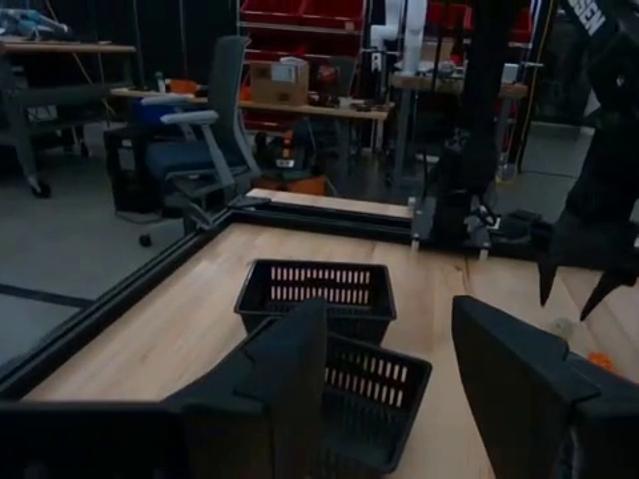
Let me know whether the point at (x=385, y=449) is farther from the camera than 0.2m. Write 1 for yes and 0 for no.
1

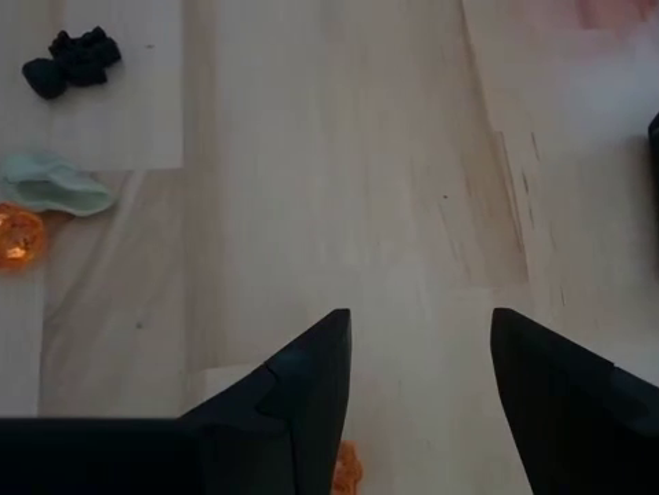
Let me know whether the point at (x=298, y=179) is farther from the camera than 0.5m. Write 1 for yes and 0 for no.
0

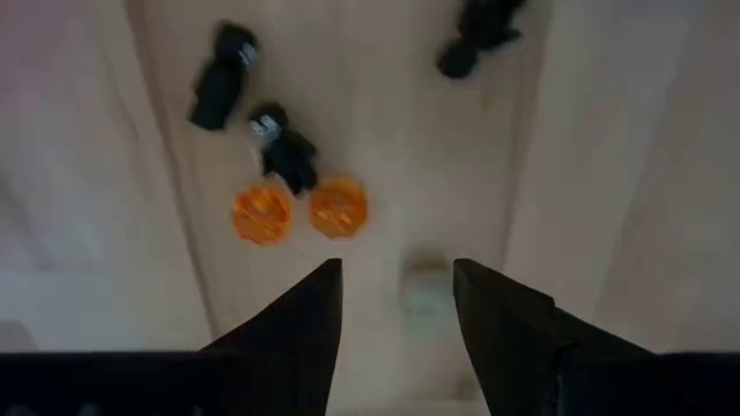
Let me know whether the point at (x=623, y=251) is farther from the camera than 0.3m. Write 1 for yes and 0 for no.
0

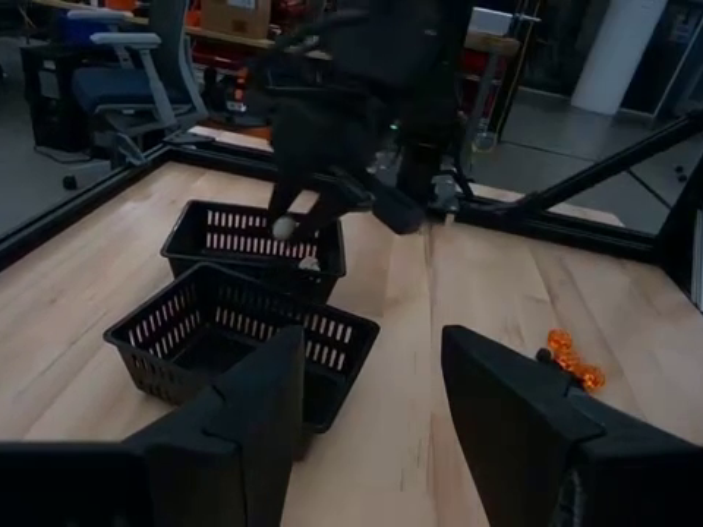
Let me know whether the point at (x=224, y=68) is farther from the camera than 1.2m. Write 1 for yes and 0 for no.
1

